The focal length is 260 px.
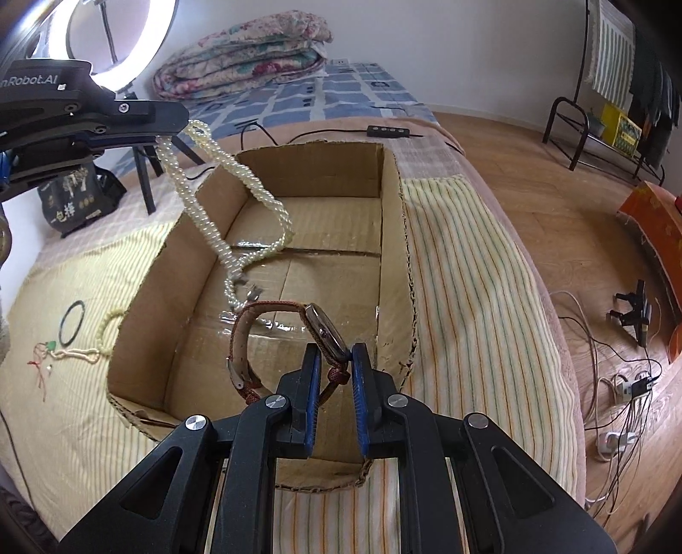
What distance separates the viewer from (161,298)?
167 millimetres

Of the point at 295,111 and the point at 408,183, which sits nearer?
the point at 408,183

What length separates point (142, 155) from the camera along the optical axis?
284mm

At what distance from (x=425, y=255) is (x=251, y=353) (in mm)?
162

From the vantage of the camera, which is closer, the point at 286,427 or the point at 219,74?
the point at 286,427

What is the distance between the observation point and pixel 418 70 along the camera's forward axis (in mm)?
1073

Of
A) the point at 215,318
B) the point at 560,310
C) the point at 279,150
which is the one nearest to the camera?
the point at 215,318

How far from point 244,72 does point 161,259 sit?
1.008 m

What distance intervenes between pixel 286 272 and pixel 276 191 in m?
0.112

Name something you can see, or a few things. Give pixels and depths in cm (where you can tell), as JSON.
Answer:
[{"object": "open cardboard box", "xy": [397, 239]}, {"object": "twisted pearl necklace", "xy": [205, 222]}, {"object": "bed", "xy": [490, 273], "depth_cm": 19.9}, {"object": "wristwatch", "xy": [324, 333], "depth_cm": 11.0}, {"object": "beaded bracelet", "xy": [106, 330]}, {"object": "black ring", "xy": [71, 323]}]

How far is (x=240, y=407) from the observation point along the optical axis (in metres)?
0.155

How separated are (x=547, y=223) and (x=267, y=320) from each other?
3.198 feet

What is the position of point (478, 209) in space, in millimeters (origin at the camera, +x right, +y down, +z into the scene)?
(153, -79, 243)

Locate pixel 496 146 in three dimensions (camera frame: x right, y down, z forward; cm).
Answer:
(81.9, -69.7, 101.6)

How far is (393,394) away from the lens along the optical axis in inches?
3.11

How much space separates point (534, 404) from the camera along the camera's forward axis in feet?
0.448

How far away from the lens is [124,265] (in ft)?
0.833

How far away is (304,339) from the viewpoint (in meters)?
0.181
